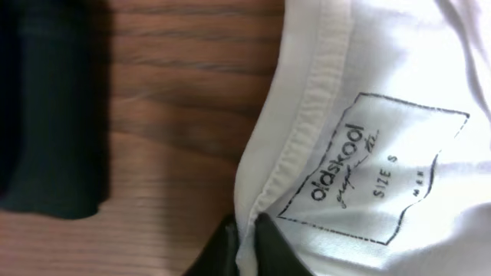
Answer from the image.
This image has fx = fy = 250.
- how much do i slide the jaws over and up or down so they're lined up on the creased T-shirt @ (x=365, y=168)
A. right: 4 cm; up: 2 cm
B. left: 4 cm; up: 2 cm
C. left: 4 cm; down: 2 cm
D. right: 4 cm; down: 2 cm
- A
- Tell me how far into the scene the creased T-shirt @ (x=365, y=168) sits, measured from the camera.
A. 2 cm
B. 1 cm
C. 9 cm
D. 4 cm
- C
